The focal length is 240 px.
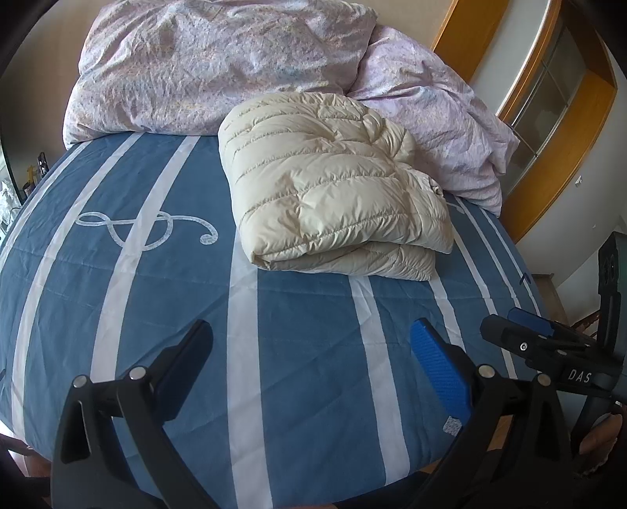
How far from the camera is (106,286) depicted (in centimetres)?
18.0

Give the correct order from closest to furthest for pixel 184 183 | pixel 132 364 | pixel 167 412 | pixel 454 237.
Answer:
pixel 167 412 < pixel 132 364 < pixel 184 183 < pixel 454 237

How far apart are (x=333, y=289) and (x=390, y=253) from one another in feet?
0.26

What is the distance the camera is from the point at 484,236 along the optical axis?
49.9 centimetres

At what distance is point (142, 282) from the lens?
19.9 centimetres

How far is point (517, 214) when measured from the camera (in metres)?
1.27

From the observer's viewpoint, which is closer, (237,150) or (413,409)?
(413,409)

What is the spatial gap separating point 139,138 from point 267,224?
40.0cm

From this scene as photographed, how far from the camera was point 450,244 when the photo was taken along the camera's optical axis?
280 millimetres

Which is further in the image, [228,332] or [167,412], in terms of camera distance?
[228,332]

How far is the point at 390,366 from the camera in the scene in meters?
0.22

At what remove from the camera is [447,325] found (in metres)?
0.28

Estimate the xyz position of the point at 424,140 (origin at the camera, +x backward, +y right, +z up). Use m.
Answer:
(-0.461, 0.256, 0.263)

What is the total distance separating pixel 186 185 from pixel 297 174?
0.18 meters

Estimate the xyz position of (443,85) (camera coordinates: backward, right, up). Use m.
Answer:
(-0.403, 0.313, 0.409)

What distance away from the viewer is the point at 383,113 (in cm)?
44.1

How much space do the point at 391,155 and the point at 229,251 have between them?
0.29m
